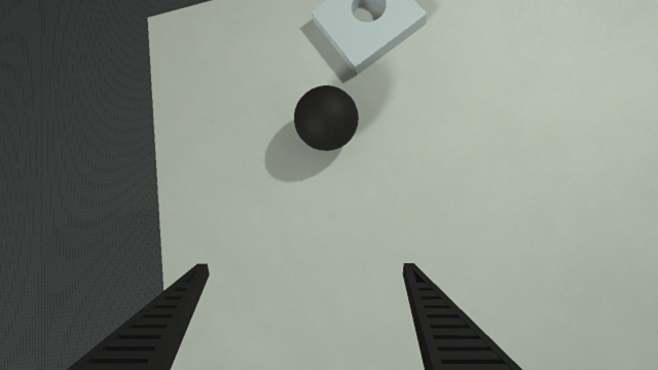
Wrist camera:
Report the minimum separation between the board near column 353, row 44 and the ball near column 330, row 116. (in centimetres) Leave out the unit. 3.0
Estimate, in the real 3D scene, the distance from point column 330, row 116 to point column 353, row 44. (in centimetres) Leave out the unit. 9.1
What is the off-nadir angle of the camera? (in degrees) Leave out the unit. 14
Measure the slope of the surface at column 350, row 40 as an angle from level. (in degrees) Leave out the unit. 0
